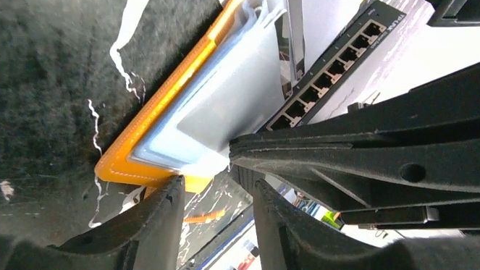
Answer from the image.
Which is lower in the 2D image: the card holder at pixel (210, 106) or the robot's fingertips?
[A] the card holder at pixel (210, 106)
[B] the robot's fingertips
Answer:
B
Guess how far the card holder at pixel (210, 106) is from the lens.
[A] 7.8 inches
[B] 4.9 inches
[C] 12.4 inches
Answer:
B
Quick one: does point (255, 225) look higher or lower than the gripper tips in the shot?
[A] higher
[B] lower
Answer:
B
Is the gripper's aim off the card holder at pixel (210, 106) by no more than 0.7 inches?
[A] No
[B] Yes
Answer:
A
